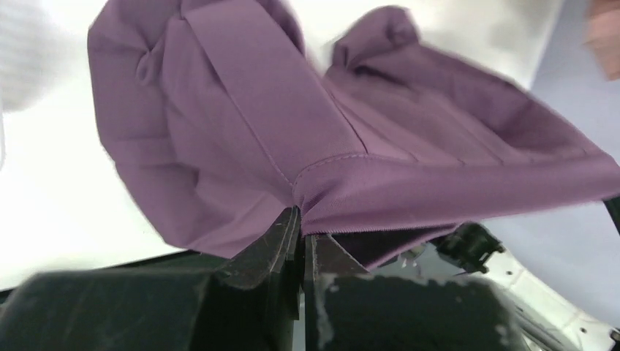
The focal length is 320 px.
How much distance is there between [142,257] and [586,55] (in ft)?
2.851

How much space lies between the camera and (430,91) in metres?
0.364

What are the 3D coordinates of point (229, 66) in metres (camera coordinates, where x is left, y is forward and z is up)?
(0.068, 0.252, 0.089)

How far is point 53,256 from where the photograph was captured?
1.042ft

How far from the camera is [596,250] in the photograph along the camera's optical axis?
2.186 ft

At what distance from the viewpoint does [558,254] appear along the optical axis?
2.388 feet

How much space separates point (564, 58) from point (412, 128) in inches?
22.76

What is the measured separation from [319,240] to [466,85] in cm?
32.8

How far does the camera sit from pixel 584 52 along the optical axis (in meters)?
0.637

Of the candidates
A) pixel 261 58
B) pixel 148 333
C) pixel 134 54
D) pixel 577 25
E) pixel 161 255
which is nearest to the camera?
pixel 148 333

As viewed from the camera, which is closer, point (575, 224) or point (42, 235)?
point (42, 235)

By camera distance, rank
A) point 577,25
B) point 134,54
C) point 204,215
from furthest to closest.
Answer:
1. point 577,25
2. point 204,215
3. point 134,54

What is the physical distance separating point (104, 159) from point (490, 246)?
0.569 meters

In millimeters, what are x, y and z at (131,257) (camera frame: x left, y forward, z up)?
(210, 362, -91)

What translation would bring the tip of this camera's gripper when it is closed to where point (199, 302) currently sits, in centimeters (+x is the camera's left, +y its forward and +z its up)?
(0.7, -11.6, 0.4)

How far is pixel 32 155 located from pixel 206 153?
0.486 ft

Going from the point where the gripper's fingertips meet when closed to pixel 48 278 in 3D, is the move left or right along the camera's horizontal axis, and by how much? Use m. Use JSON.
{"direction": "left", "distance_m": 0.024}

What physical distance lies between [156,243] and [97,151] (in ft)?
0.409

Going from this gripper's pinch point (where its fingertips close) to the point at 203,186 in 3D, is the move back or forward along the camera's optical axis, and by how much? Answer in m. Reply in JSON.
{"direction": "forward", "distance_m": 0.185}

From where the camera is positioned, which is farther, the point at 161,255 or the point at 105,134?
the point at 161,255

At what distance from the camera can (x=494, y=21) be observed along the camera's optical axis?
0.538 m

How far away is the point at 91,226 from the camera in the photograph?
0.325 metres

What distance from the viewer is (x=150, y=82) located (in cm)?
29.1

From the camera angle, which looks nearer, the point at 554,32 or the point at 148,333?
the point at 148,333

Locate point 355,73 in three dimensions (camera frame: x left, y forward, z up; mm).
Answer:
(-52, 402, 134)

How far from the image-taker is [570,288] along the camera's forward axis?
71.2 cm

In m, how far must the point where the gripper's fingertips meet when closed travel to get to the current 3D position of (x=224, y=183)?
0.198
